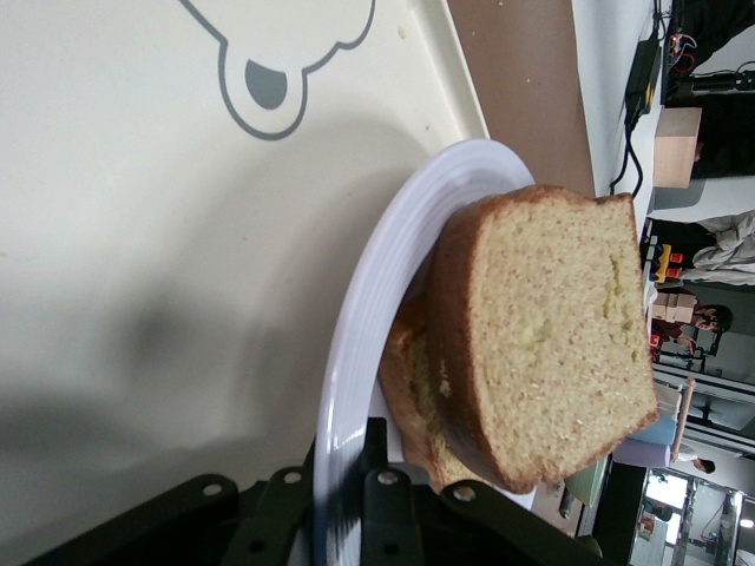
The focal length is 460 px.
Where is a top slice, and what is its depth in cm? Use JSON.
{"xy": [544, 343], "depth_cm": 17.0}
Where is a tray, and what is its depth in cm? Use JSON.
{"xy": [140, 237], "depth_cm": 11.7}
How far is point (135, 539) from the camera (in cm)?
9.2
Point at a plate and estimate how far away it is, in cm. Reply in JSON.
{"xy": [353, 355], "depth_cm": 11.5}
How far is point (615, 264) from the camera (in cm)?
20.2
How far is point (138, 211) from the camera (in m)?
0.116
